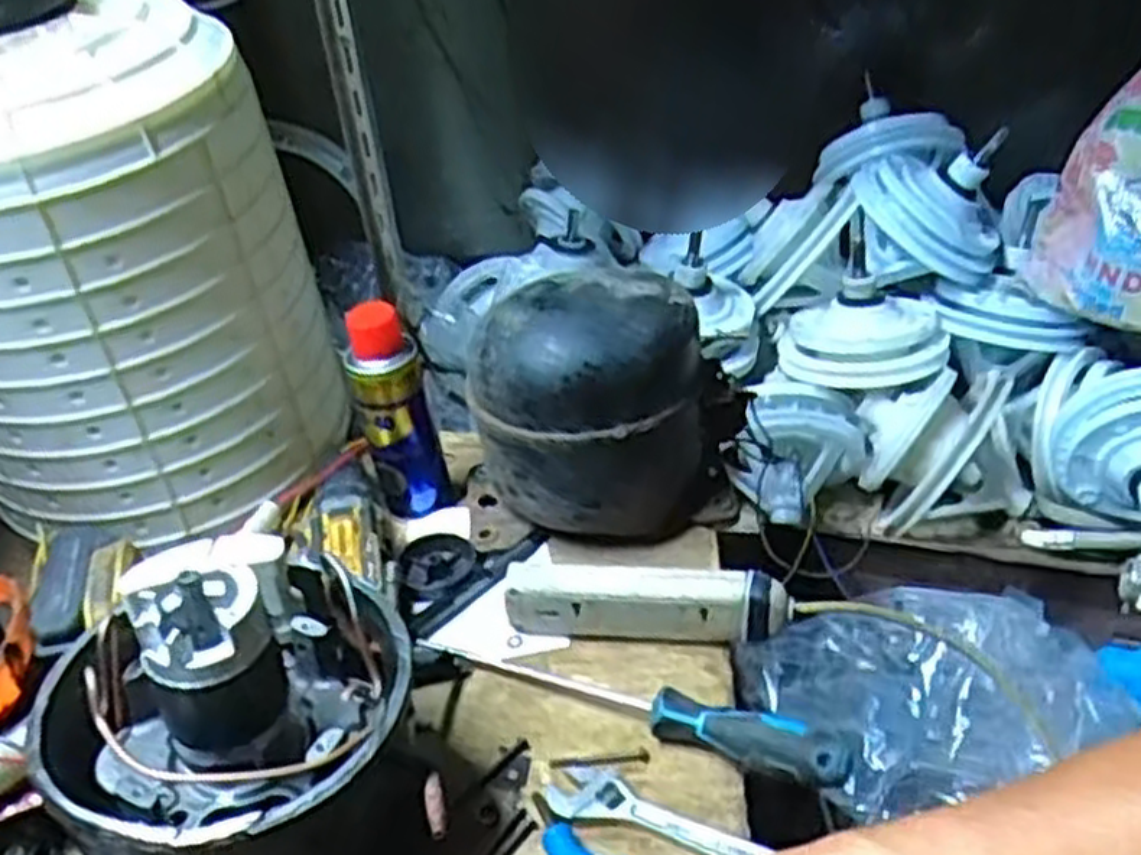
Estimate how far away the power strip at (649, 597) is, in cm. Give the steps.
Opposite edges: (503, 598), (793, 610)
True size across the view ~ 18.3 cm
Apparent size = sqrt((793 - 503)**2 + (610 - 598)**2) = 290 px
Focal length ~ 1060 px
Depth = focal length * true size / apparent size = 1060 * 18.3 / 290 = 66.9 cm
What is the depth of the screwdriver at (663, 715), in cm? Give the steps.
Opposite edges: (420, 643), (849, 762)
True size across the view ~ 26.2 cm
Apparent size = sqrt((849 - 420)**2 + (762 - 643)**2) = 445 px
Depth = focal length * true size / apparent size = 1060 * 26.2 / 445 = 62.4 cm
